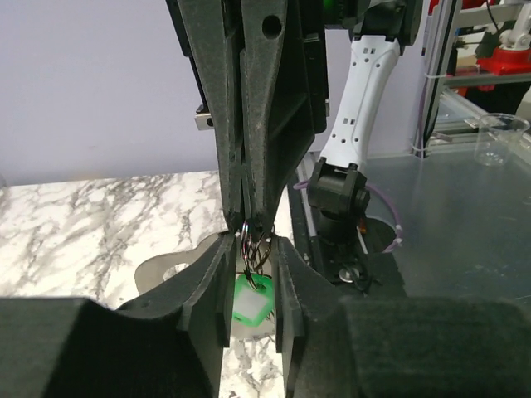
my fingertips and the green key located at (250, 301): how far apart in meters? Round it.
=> 0.03 metres
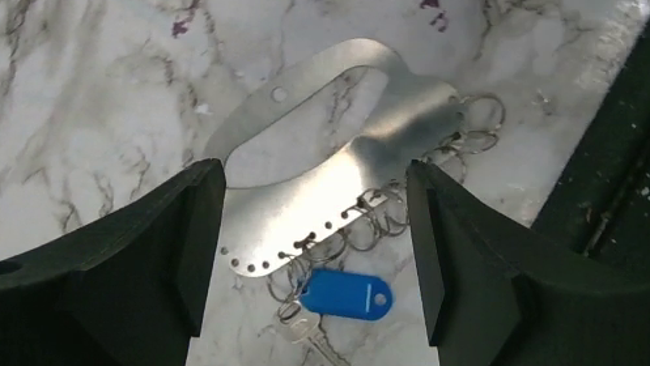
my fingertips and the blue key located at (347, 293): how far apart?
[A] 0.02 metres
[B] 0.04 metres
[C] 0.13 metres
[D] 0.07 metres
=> [C]
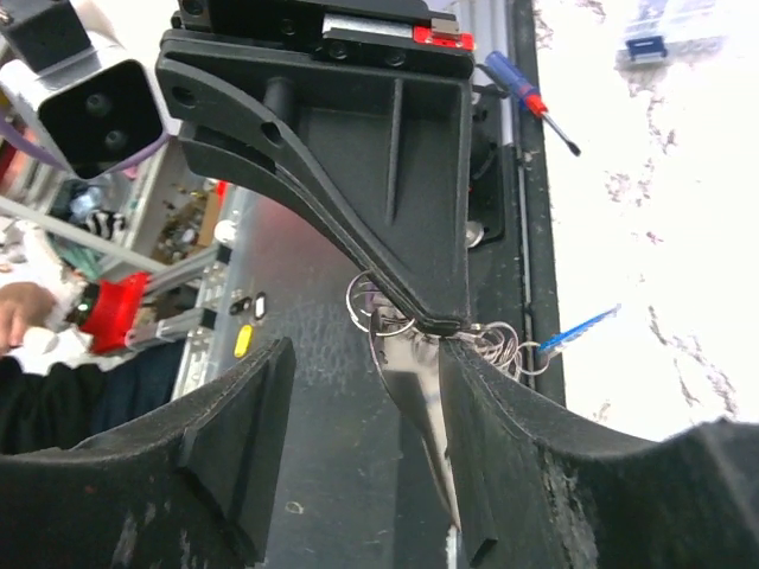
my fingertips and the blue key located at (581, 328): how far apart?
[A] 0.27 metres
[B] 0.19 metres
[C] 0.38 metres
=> [A]
